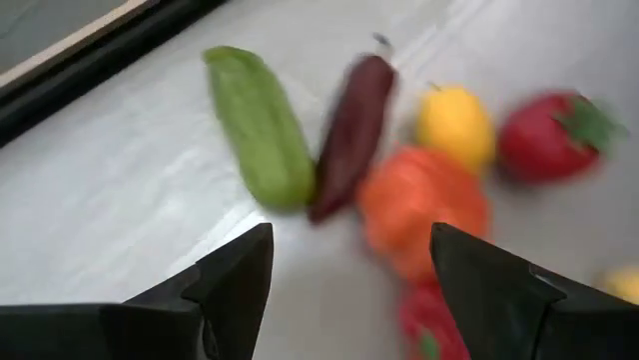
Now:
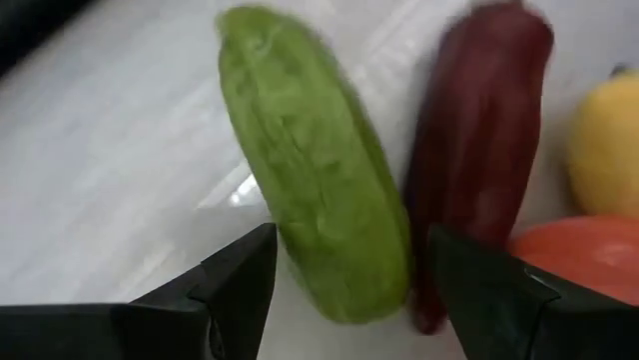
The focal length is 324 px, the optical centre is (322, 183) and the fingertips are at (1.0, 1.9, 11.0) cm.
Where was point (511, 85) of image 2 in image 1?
[378, 96]
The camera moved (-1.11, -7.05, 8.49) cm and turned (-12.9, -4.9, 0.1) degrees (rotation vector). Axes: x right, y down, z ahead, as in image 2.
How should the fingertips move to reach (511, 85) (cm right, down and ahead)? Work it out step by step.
In image 1: (378, 96)
Lens distortion: small
Corrected for the turn = (378, 96) rotated by (12.9, 4.9, -0.1) degrees = (414, 8)
Parallax in x = 414 - 511 = -97 px
Pixels from centre = 414 - 322 = 92 px
Depth = (focal length × move right - pixels from centre × move ahead) / parallax = (324 × (-1.11) - 92 × 8.49) / (-97) = (-359.64 - 781.08) / (-97) = -1140.72 / (-97) = 11.8 cm
Right of the camera = (x - centre x) × depth / focal length = (511 - 322) × 11.8 / 324 = 6.9 cm
Down from the camera = (y - centre y) × depth / focal length = (85 - 183) × 11.8 / 324 = -3.6 cm
Offset = (right, down, depth) - fingertips = (6.9, -3.6, 11.8) - (1.0, 1.9, 11.0) = (5.9, -5.5, 0.8) cm
Would closing now pinch that exact spot? no
